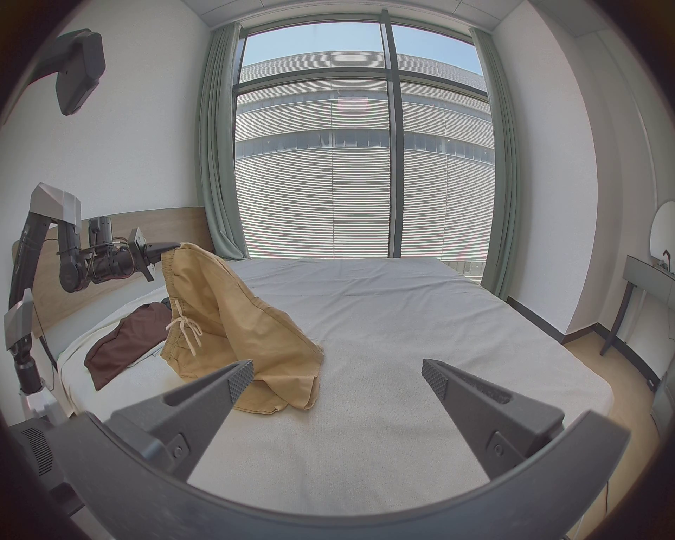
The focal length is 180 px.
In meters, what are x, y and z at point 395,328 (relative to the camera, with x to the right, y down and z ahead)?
(0.193, 0.189, 0.565)

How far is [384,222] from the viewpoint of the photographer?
1.522 m

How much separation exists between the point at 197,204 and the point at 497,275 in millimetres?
2755

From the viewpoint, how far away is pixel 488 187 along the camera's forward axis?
1.241 m

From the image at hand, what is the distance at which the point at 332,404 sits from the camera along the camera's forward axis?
0.319m

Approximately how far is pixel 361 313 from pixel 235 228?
1311mm

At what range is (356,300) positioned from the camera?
2.490ft

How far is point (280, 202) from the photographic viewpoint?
4.774ft

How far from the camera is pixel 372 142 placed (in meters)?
1.327

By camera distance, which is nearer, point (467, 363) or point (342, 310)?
point (467, 363)

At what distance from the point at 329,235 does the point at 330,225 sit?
0.259 feet

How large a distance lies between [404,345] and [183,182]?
1835 mm

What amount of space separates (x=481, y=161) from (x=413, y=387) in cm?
185.2

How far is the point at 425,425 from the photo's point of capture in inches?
9.99

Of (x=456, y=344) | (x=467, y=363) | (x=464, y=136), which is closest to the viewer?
(x=467, y=363)

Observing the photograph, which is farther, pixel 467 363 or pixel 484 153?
pixel 484 153

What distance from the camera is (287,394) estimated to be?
0.301 m

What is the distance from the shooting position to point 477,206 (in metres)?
1.303

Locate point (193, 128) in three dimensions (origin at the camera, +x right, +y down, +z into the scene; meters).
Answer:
(-1.266, -1.247, 1.075)

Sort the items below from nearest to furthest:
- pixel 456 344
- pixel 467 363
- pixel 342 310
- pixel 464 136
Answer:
pixel 467 363, pixel 456 344, pixel 342 310, pixel 464 136

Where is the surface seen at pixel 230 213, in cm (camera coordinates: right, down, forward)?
(-88.0, -46.9, 134.6)

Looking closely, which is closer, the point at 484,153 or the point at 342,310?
the point at 342,310

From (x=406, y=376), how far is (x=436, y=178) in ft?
4.928
